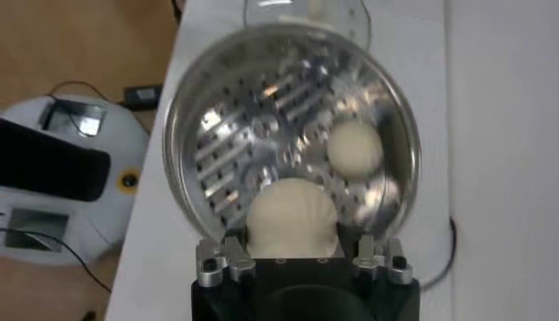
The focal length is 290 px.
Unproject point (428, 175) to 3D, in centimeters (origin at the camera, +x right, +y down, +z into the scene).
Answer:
(29.7, 2.0, 58.0)

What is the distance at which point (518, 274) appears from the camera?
1.398ft

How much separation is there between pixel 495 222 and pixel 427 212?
0.365ft

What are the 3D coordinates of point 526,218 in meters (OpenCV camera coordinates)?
(0.366, 0.079, 0.426)

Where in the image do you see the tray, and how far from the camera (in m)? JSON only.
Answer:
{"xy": [245, 132], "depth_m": 0.388}

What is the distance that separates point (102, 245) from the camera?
3.069 ft

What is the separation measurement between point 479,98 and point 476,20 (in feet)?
0.568

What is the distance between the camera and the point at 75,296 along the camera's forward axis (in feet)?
3.481

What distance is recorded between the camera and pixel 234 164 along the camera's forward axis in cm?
37.6

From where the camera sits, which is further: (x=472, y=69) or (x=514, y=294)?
(x=472, y=69)

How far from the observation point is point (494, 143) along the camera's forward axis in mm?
497

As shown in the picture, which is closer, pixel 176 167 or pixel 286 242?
pixel 286 242

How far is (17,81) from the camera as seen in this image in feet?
4.033

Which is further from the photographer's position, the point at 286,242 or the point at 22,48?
the point at 22,48

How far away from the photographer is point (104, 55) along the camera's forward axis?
4.304ft

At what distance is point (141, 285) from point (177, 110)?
30.9cm

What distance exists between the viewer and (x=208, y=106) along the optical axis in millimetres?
386

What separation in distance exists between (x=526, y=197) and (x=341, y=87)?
12.88 inches
